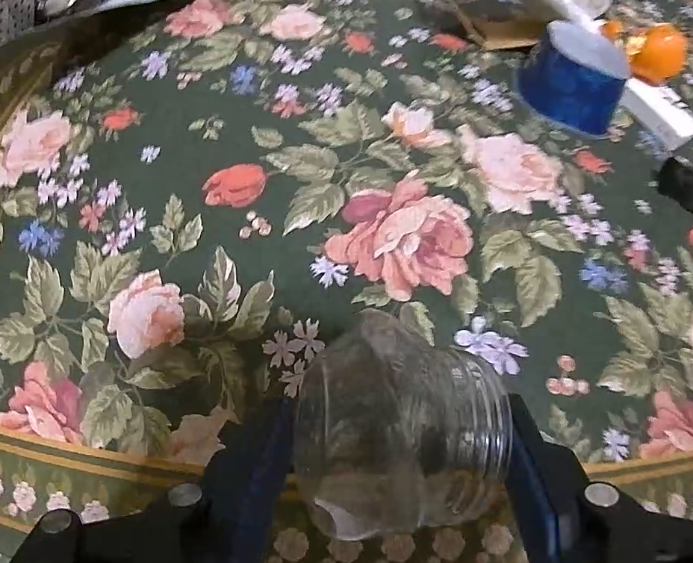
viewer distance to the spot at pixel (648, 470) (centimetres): 14
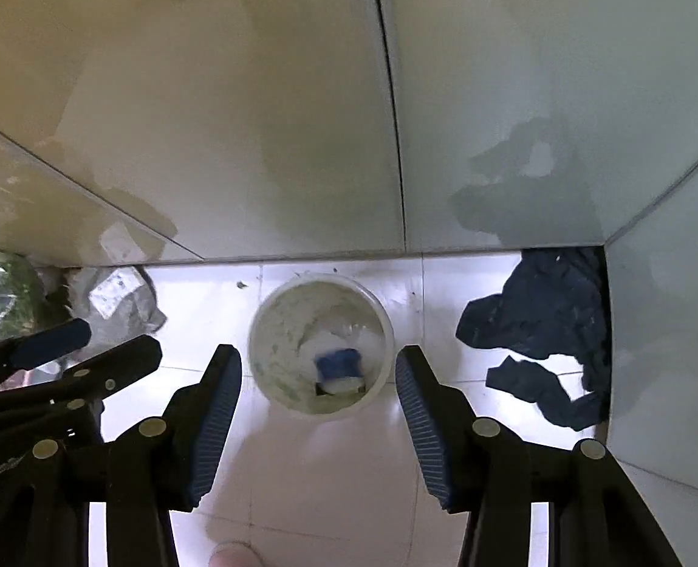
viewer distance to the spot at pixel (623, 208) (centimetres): 37
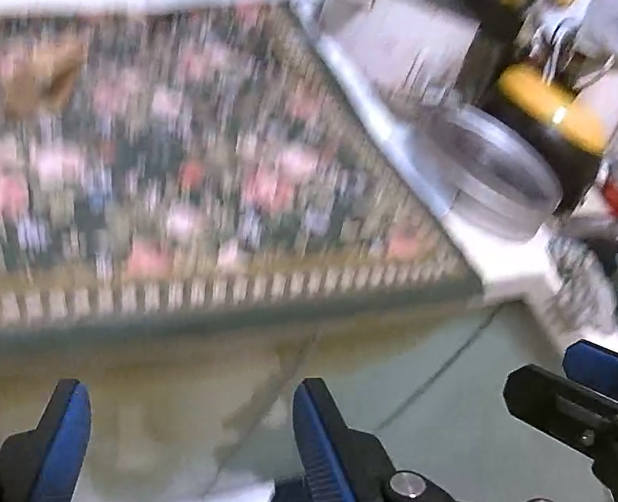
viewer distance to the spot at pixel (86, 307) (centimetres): 31
